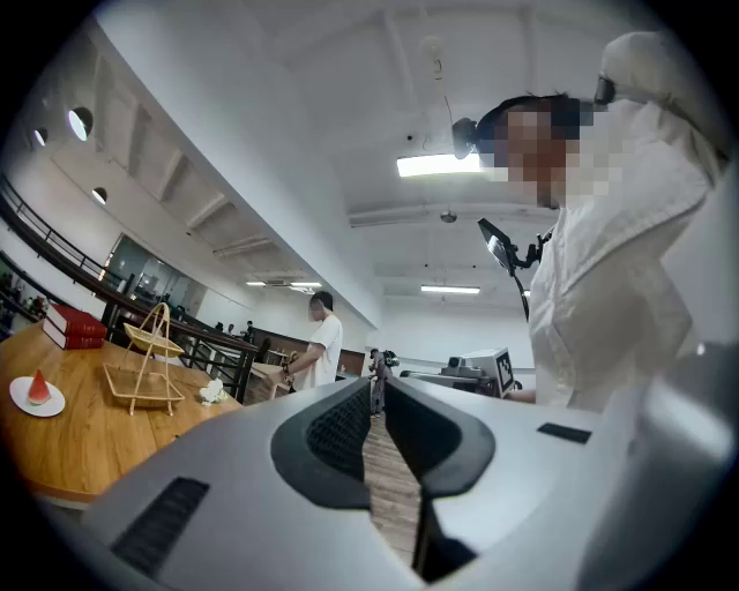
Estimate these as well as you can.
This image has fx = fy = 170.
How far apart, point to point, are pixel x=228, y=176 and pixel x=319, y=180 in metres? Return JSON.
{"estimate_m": 1.41}
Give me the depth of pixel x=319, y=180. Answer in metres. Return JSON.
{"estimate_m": 2.25}
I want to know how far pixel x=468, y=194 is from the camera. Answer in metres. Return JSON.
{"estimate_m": 2.27}
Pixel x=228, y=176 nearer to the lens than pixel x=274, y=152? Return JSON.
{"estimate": true}
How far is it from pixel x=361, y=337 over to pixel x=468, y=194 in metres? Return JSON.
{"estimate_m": 4.35}
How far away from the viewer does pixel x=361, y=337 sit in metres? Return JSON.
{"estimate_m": 5.07}
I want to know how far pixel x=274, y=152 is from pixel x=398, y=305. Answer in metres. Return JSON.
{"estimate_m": 4.43}
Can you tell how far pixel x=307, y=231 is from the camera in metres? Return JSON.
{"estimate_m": 2.16}
